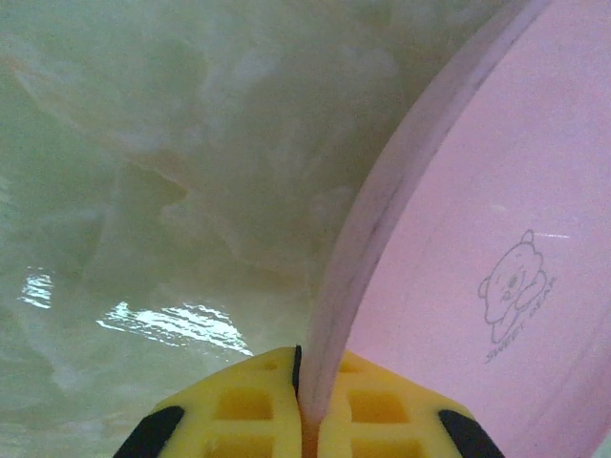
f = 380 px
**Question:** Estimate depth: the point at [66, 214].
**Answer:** Approx. 8.5 cm

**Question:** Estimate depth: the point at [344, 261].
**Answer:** Approx. 6.0 cm

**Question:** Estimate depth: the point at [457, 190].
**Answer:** Approx. 9.1 cm

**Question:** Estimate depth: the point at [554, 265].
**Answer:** Approx. 12.5 cm

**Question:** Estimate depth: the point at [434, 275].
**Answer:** Approx. 9.9 cm

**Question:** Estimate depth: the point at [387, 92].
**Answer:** Approx. 10.7 cm

